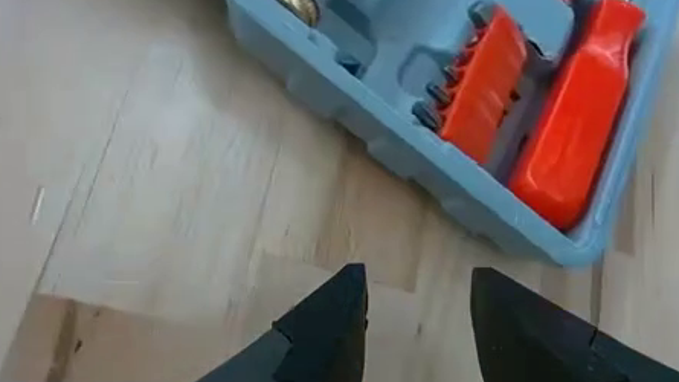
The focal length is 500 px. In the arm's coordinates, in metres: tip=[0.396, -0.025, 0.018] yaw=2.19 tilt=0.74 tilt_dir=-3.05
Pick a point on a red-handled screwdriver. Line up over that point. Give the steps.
Red-handled screwdriver: pixel (574, 101)
Spot straight below the gripper: (369, 294)
Gap right in the image ≈ 0.056 m
Gap up in the image ≈ 0.056 m
Image right, in the arm's axes = (cos(yaw), sin(yaw)) = (cos(2.19), sin(2.19)) = (-0.580, 0.814)
Image up, in the arm's axes = (-sin(yaw), cos(yaw)) = (-0.814, -0.580)
Move = gap right × image right + gap up × image up = 0.056 × (-0.580, 0.814) + 0.056 × (-0.814, -0.580) = (-0.078, 0.013) m
Goal = tip + move = (0.396, -0.025) + (-0.078, 0.013) = (0.318, -0.012) m
Distance to move = √((-0.078)² + 0.013²) = 0.079 m
Lined up before moving (within 0.02 m)? 0.079 ≥ 0.02, so no
